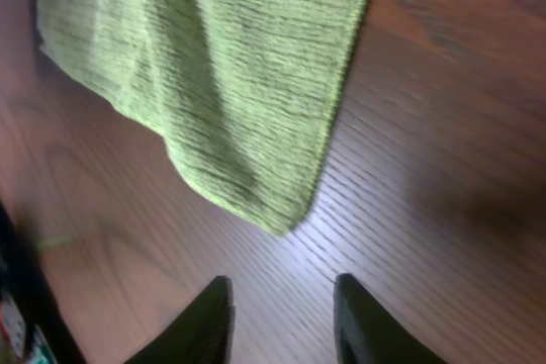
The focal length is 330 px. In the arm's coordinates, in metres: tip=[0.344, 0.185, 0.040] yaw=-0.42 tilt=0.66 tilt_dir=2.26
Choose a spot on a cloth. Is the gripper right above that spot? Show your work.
Cloth: pixel (211, 101)
Going straight down, the gripper lands at: (351, 247)
Error right in the image ≈ -0.079 m
Error up in the image ≈ 0.063 m
Image right, in the arm's axes = (cos(yaw), sin(yaw)) = (cos(-0.42), sin(-0.42)) = (0.913, -0.408)
Image up, in the arm's axes = (-sin(yaw), cos(yaw)) = (0.408, 0.913)
Move = error right * image right + error up * image up = -0.079 * (0.913, -0.408) + 0.063 * (0.408, 0.913) = (-0.046, 0.090) m
Goal = tip + move = (0.344, 0.185) + (-0.046, 0.090) = (0.298, 0.275) m
Distance to move = sqrt((-0.046)^2 + 0.090^2) = 0.101 m
Lined up (within 0.02 m)? 0.101 >= 0.02, so no
